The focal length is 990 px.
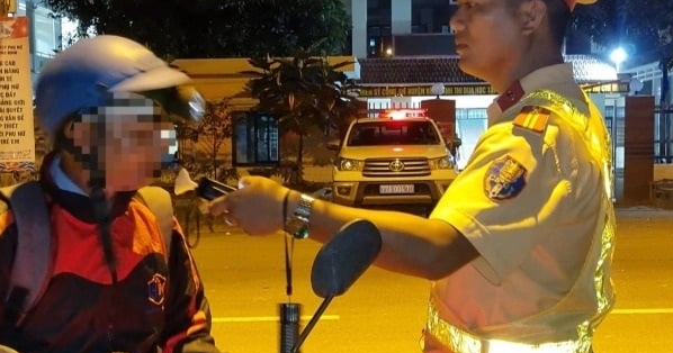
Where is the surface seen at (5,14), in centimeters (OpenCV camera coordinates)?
(-456, -224, 1358)

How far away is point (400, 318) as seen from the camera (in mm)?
7800

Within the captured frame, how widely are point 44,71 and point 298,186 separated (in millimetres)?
19357

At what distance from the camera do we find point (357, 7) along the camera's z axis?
4087cm

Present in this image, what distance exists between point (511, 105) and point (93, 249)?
3.40 feet

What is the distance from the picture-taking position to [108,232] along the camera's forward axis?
6.57ft

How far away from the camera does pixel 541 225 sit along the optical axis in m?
2.08

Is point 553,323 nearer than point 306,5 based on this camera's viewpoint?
Yes

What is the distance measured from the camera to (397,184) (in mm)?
14847

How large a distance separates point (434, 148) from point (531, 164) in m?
13.2

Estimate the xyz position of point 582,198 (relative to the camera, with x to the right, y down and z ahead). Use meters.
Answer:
(0.54, 0.05, 2.17)

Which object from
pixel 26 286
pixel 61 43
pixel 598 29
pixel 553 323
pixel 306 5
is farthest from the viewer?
pixel 61 43

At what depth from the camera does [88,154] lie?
195cm

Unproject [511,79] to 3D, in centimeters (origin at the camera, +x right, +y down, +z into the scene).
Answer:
(43, -24, 243)

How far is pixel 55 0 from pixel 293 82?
13.5 m

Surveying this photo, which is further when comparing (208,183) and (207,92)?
(207,92)

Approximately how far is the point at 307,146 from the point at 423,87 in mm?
5324

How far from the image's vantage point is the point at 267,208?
1.90 meters

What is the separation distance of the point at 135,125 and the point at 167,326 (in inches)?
21.4

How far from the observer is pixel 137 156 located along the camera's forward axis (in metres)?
1.97

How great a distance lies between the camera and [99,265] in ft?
6.48

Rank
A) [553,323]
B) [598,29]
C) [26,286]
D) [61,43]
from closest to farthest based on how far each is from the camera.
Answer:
[26,286]
[553,323]
[598,29]
[61,43]

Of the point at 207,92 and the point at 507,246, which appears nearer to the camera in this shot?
the point at 507,246
